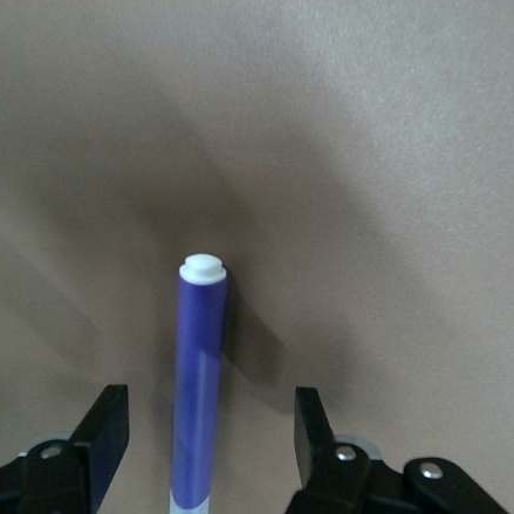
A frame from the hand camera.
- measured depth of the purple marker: 13.4 cm.
